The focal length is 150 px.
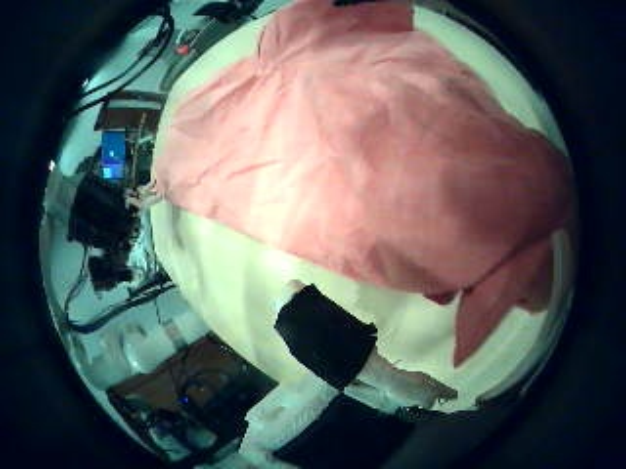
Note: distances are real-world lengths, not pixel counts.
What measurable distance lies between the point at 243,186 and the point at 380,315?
0.17m

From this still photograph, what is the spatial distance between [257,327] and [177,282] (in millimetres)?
398

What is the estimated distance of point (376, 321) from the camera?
0.12 m

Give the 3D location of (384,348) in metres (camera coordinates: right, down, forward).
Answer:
(0.080, 0.124, 0.117)

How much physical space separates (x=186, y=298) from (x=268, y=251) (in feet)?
1.42

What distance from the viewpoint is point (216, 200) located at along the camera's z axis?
144 millimetres

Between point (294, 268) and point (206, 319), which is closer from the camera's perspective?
point (294, 268)

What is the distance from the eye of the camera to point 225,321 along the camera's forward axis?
0.24 metres

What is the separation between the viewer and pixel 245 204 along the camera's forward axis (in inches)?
4.89

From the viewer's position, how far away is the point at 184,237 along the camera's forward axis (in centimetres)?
26.0

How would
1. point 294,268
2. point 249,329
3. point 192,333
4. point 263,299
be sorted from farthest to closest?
point 192,333 > point 249,329 > point 263,299 > point 294,268

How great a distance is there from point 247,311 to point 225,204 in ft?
0.54

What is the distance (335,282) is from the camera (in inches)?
5.05

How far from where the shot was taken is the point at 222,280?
21.4 cm

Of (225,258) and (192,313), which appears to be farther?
(192,313)

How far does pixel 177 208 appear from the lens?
0.26 m

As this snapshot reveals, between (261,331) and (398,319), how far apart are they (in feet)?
0.64

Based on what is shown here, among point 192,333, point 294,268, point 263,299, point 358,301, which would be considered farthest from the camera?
point 192,333

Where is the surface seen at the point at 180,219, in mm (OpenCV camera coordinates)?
(-278, -24, 257)

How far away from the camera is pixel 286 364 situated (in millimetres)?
191

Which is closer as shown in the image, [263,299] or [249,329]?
[263,299]

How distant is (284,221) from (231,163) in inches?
3.19

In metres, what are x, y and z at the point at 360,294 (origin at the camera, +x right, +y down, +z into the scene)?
(0.046, 0.056, 0.120)
